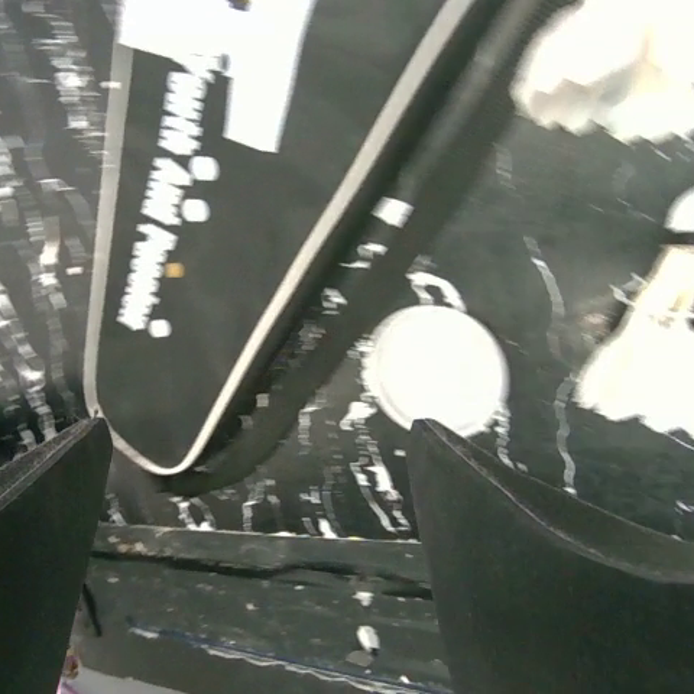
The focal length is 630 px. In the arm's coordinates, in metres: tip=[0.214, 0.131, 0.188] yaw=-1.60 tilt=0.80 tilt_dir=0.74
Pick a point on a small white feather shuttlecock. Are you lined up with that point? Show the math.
Small white feather shuttlecock: at (635, 68)
Going straight down, the gripper lands at: (479, 300)
Offset right in the image ≈ 0.053 m
Offset up in the image ≈ 0.088 m
Image right, in the arm's axes = (cos(yaw), sin(yaw)) = (cos(-1.60), sin(-1.60)) = (-0.029, -1.000)
Image up, in the arm's axes = (-sin(yaw), cos(yaw)) = (1.000, -0.029)
Move = offset right · image right + offset up · image up = 0.053 · (-0.029, -1.000) + 0.088 · (1.000, -0.029) = (0.086, -0.056) m
Goal = tip + move = (0.214, 0.131) + (0.086, -0.056) = (0.300, 0.075) m
Length of the move = √(0.086² + (-0.056)²) = 0.103 m
Lined up (within 0.02 m)? 0.103 ≥ 0.02, so no
